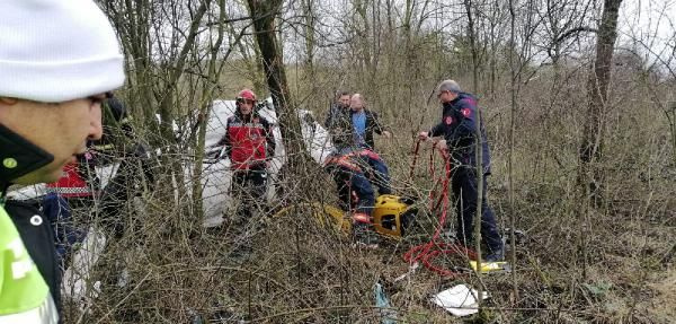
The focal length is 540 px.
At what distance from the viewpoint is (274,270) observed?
152 inches

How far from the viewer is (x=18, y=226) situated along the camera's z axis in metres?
1.01

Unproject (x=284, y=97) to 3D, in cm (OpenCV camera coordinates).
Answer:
(-43, -52, 441)

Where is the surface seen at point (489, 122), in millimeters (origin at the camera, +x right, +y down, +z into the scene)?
(1480, -385, 5297)

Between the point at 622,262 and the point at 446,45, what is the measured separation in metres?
10.9

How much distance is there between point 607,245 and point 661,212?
962 millimetres

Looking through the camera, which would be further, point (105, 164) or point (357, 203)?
point (357, 203)

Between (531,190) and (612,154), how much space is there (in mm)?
931

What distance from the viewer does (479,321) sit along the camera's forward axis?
12.5 ft

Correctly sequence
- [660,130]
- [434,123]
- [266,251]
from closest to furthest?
[266,251] < [660,130] < [434,123]

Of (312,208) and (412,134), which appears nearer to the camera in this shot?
(312,208)

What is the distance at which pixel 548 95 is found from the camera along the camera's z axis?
5062mm

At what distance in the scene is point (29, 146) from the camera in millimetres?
870

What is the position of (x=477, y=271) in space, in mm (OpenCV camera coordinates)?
(990, 777, 3857)

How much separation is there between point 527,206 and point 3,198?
18.8 ft

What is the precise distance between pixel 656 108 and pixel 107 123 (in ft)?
20.1

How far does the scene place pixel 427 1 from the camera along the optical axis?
15.6 metres

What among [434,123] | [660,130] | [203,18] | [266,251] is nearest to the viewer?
[266,251]

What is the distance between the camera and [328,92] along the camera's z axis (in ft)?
15.6

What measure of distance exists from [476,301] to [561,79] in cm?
198

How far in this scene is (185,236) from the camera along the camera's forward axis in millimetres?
3719

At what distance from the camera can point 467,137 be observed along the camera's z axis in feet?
16.0

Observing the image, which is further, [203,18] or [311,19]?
[311,19]
